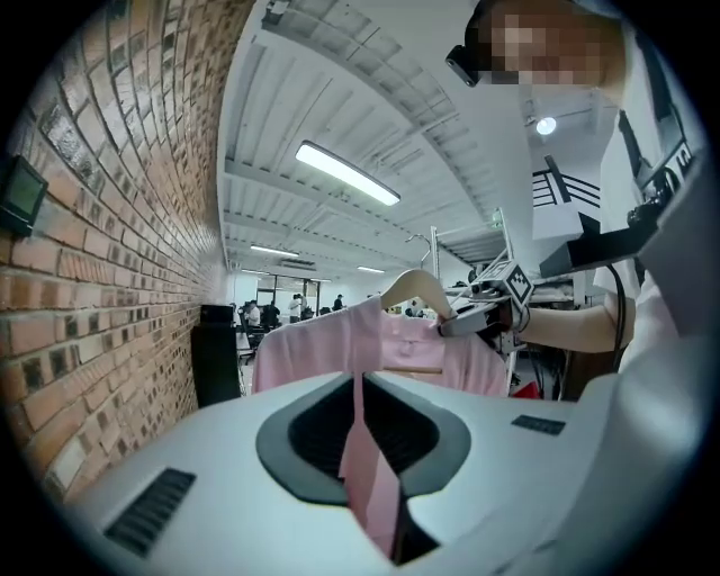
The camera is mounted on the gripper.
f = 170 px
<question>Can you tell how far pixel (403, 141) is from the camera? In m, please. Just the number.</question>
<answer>1.57</answer>
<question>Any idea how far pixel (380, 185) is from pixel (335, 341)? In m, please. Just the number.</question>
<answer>1.92</answer>
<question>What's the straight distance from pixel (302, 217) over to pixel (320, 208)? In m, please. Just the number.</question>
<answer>0.60</answer>
